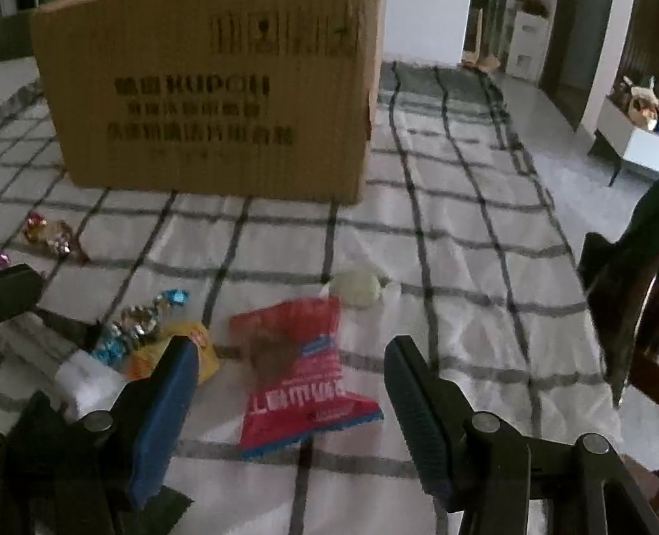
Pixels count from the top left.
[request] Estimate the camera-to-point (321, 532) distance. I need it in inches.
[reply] 5 inches.
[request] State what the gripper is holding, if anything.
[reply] The gripper is open and isn't holding anything.
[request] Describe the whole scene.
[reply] An open black gripper reaches over a surface covered with a white cloth with a dark check pattern. A red packet, a yellow item and some shiny wrapped pieces lie on the cloth, with a cardboard box behind them. A pale floor and some furniture can be seen in the background.
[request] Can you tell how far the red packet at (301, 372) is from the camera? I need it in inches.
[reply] 6 inches.
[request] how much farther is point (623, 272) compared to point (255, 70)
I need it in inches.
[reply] 4 inches.
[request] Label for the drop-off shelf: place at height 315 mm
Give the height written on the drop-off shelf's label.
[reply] The label gives a height of 315 mm.
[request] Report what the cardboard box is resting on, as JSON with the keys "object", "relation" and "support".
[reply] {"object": "cardboard box", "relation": "on", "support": "checked cloth"}
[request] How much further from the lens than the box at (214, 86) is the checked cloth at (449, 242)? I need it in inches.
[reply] 2 inches.
